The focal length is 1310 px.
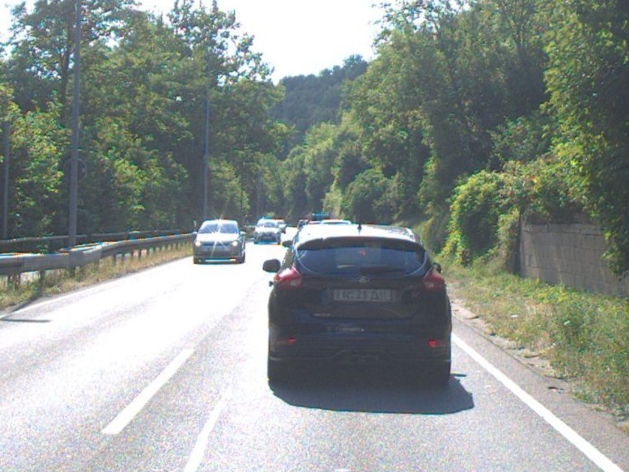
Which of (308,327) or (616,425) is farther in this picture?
(308,327)

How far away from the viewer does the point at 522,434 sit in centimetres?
954

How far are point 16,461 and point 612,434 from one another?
13.8 feet

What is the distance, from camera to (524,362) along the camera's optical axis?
1446cm

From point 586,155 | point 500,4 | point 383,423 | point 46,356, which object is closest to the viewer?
point 383,423

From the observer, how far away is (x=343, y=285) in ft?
38.9

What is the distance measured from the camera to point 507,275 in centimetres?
3229

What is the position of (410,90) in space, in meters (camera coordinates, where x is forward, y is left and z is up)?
(56.35, -4.17, 6.00)

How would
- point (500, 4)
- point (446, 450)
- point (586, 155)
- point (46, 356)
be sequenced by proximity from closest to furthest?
point (446, 450) → point (46, 356) → point (586, 155) → point (500, 4)

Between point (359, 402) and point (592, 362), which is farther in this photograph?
point (592, 362)

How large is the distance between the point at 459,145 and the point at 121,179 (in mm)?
14861

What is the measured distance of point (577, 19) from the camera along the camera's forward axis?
18.7 metres

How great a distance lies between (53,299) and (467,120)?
1343 inches

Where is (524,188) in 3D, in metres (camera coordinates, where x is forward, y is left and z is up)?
(30.46, -4.91, 1.07)

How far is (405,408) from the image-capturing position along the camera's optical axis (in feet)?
35.3

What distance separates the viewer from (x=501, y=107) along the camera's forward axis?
5490 centimetres

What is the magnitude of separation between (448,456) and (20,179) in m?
30.6

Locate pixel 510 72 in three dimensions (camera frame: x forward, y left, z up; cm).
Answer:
(5527, -833, 662)

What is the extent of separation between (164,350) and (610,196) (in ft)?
26.7

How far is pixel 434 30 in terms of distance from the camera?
56.7 m

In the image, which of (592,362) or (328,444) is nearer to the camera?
(328,444)

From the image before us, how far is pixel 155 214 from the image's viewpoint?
241 ft

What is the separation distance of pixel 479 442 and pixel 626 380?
10.9ft
